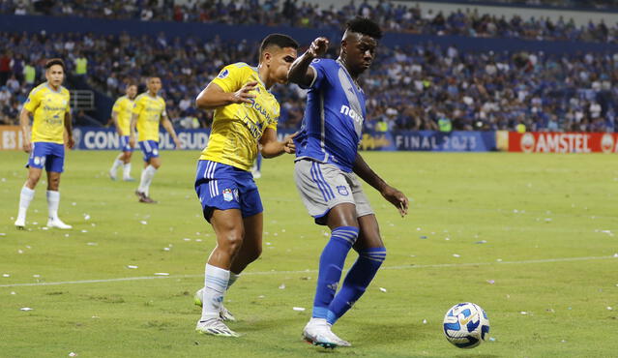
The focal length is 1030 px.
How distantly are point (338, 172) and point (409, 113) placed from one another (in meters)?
45.9

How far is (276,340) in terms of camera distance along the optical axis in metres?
7.38

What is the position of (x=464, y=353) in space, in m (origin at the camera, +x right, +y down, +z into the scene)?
(1.05, 1.18, 7.00)

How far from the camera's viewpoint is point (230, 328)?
7.87m

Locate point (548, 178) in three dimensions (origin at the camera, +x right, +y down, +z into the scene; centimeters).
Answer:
(708, -1, 3049)

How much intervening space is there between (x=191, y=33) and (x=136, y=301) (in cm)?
4471

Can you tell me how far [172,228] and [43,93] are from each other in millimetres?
2853

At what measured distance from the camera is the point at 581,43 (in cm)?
6389

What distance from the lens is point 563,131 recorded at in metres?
56.3

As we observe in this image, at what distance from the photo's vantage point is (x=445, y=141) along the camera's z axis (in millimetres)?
50848

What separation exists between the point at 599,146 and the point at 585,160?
1143 cm

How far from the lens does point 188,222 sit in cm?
1720

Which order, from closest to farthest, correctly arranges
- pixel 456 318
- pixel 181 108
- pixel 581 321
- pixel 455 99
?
pixel 456 318 < pixel 581 321 < pixel 181 108 < pixel 455 99

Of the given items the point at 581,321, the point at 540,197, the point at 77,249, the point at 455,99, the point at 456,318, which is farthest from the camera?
the point at 455,99

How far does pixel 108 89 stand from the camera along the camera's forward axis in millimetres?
47123

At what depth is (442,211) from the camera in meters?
19.8

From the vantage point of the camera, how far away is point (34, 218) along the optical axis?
1736 centimetres

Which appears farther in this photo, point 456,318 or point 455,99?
point 455,99

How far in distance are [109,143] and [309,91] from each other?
36542 mm

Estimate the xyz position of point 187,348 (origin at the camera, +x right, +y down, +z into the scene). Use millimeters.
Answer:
(-820, 1142, 6948)

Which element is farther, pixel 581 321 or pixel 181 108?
pixel 181 108

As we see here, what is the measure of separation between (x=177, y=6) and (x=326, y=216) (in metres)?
47.2

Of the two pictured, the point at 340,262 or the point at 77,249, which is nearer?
the point at 340,262
